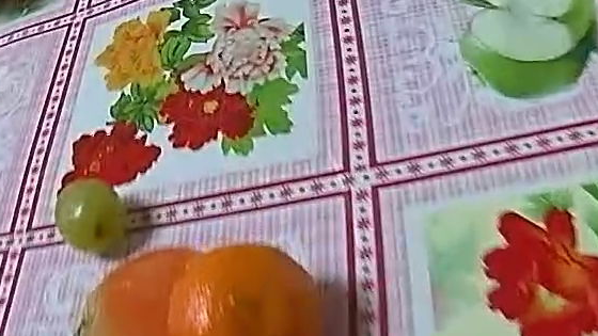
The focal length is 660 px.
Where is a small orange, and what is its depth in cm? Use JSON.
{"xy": [247, 312], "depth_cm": 14.2}
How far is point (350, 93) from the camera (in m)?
0.20
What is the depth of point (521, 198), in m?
0.16
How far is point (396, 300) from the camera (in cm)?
15.9
